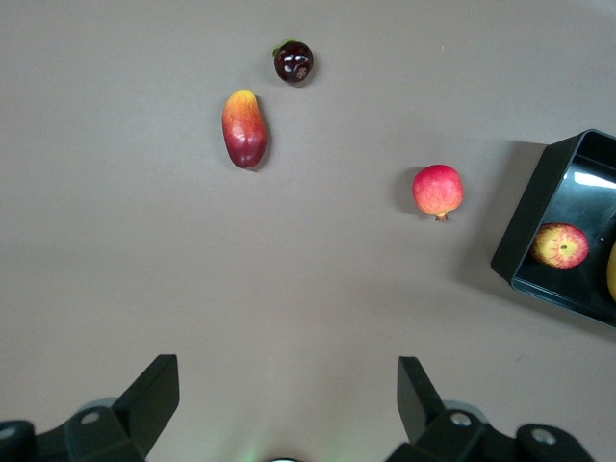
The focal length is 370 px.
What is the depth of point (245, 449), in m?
0.72
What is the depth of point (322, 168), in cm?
62.8
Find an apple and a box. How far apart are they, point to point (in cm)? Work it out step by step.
Apple: pixel (561, 247), depth: about 55.6 cm
Box: pixel (572, 185), depth: about 60.6 cm
Offset across the image: about 11.3 cm
Depth offset = 60.6 - 55.6 = 5.0 cm
Distance = sqrt(offset across the image^2 + depth offset^2) = sqrt(11.3^2 + 5.0^2) = 12.4 cm
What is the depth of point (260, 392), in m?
0.70
